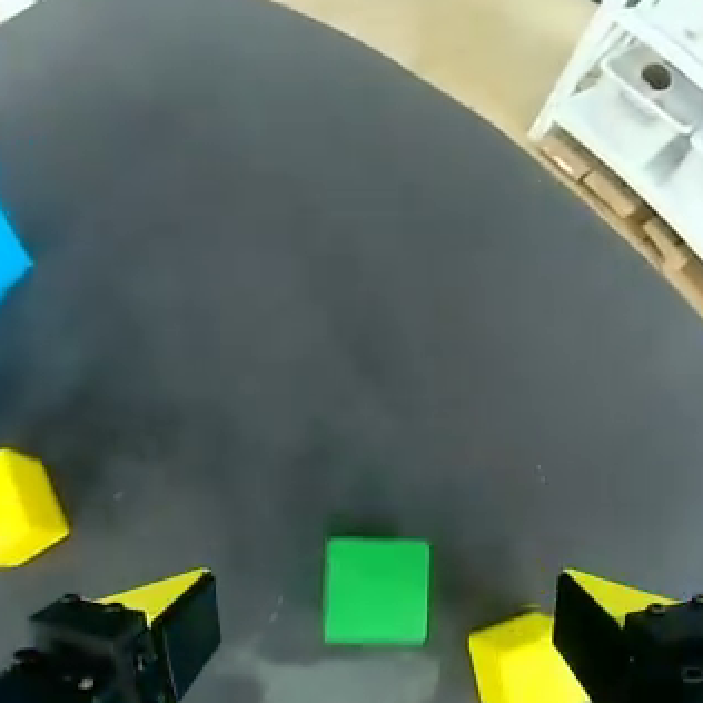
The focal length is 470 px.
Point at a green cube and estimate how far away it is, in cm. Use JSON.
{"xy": [374, 590], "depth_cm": 12.4}
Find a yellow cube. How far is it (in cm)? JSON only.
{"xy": [530, 670], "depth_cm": 12.4}
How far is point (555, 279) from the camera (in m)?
0.20
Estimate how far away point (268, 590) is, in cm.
14.5
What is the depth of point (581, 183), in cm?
123.2
